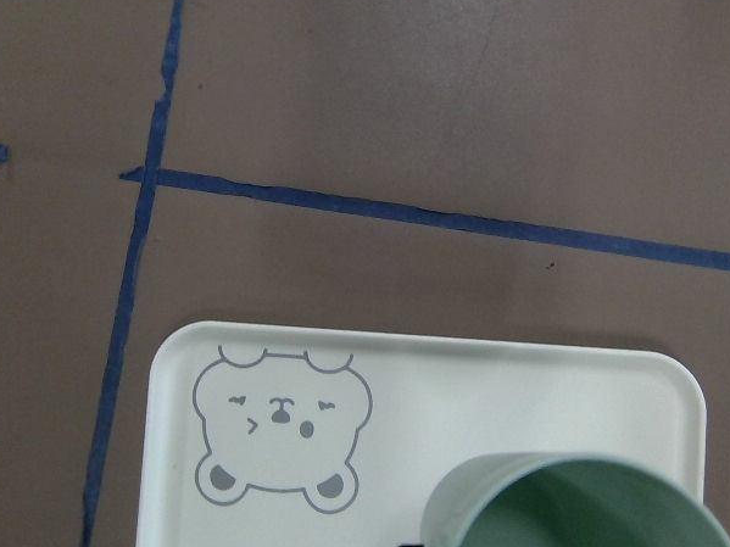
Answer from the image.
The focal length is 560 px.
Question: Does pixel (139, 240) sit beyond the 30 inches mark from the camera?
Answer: Nope

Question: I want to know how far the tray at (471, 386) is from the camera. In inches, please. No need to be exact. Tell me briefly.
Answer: Approximately 13 inches.

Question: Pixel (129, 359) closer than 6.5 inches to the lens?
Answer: Nope

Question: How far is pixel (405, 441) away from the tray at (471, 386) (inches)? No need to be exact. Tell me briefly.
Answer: It comes to 2 inches.

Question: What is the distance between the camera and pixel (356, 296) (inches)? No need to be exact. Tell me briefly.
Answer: 13 inches.

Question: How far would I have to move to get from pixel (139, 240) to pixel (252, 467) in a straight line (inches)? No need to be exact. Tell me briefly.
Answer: They're about 6 inches apart.

